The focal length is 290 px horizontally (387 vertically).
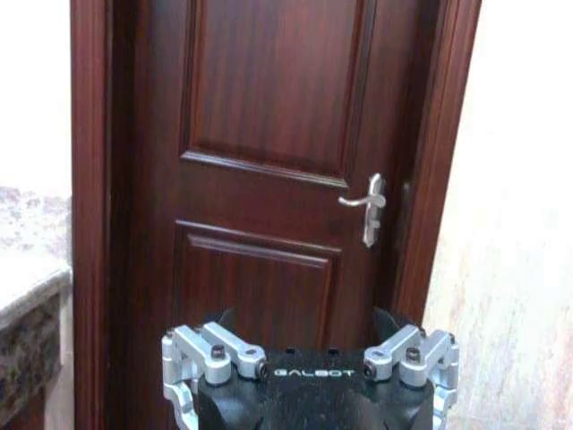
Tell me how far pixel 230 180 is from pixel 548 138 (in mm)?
740

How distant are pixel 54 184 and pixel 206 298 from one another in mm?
396

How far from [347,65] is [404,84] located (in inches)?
5.66

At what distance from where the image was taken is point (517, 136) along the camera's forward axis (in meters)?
0.643

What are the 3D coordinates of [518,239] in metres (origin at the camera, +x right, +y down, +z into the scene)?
(0.537, 0.039, 0.675)

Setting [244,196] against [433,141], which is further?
[244,196]

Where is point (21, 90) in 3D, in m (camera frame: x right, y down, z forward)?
(-0.573, -0.203, 0.609)

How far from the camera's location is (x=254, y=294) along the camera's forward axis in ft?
2.561

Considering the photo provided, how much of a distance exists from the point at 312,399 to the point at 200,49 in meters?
0.720

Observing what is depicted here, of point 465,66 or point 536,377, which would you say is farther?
point 536,377

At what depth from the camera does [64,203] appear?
2.064ft

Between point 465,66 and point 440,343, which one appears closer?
point 440,343

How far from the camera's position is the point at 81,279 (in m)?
0.648

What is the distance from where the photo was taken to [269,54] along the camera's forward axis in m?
0.698

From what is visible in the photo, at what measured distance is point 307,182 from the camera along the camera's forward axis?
0.740 metres

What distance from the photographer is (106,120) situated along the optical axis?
61.3 centimetres

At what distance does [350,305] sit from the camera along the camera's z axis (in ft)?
2.584

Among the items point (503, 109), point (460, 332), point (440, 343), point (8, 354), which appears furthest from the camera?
point (460, 332)

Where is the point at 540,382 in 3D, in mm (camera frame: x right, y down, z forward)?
(630, 311, 725)

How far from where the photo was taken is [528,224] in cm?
67.0

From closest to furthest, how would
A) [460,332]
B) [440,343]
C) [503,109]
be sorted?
1. [440,343]
2. [503,109]
3. [460,332]

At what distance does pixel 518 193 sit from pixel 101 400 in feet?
3.492

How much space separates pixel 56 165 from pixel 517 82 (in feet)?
3.343
